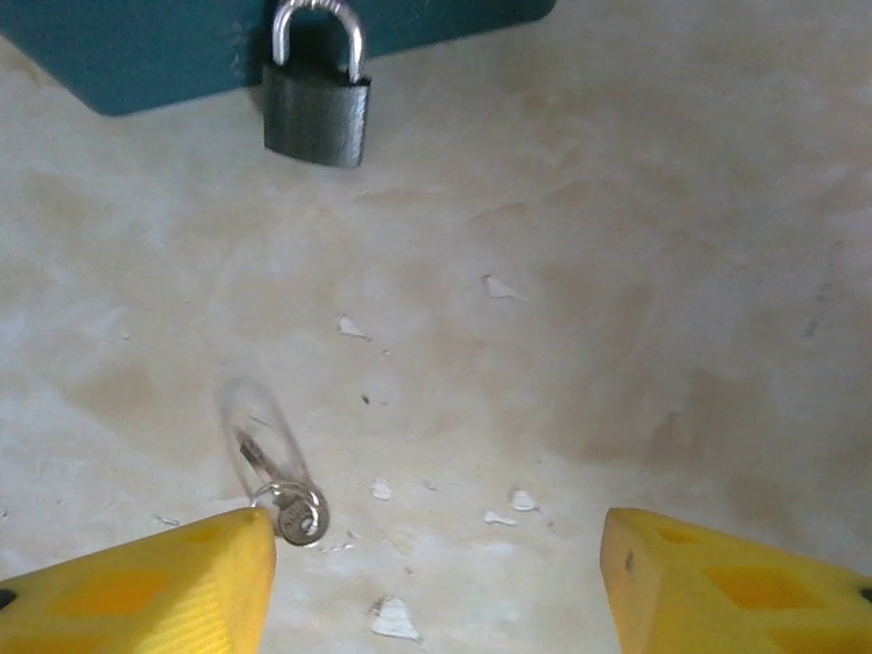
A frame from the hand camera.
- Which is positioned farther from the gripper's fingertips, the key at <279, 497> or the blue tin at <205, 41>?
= blue tin
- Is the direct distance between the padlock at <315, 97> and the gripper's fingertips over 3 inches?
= yes
